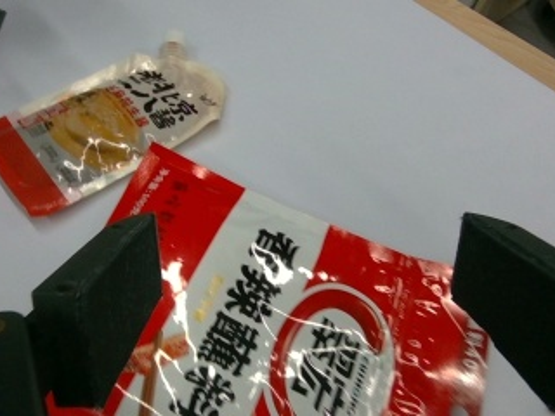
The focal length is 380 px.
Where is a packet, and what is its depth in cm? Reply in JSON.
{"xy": [68, 143], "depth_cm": 23.6}
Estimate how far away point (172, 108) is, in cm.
27.0
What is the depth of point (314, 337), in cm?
20.1
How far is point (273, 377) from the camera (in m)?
0.189
